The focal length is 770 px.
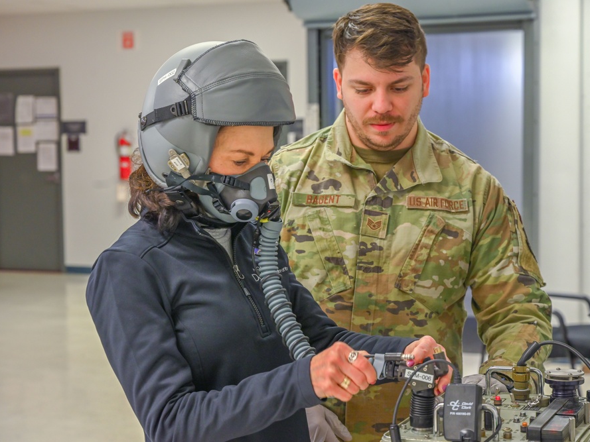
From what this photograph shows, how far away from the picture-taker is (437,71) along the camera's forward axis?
16.1 ft

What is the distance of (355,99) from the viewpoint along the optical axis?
1875mm

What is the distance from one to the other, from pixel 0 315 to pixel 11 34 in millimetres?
3604

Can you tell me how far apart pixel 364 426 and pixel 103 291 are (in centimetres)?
95

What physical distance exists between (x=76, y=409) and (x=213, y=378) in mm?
3335

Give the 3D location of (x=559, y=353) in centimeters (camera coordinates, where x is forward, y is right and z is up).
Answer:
(393, 134, -67)

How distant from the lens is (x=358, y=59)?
1831 millimetres

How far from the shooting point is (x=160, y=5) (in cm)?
808

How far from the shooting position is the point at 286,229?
204cm

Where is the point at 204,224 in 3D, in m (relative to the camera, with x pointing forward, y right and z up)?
(1.33, -0.15, -0.01)

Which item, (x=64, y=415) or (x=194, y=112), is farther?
(x=64, y=415)

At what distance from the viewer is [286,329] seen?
4.29 feet

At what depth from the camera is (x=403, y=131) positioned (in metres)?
1.90

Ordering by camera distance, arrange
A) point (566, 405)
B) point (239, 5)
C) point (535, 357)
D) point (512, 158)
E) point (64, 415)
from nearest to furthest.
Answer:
1. point (566, 405)
2. point (535, 357)
3. point (64, 415)
4. point (512, 158)
5. point (239, 5)

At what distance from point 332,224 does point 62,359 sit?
3880 millimetres

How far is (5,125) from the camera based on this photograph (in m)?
8.89

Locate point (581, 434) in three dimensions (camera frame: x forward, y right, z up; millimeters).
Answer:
(1129, 418, -311)

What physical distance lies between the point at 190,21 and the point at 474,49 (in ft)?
13.1

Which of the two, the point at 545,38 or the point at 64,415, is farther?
the point at 545,38

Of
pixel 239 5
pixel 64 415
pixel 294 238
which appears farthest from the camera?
pixel 239 5

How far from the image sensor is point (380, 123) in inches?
74.0

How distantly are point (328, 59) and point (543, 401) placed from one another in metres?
3.80

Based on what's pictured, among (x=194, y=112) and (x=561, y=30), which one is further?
(x=561, y=30)
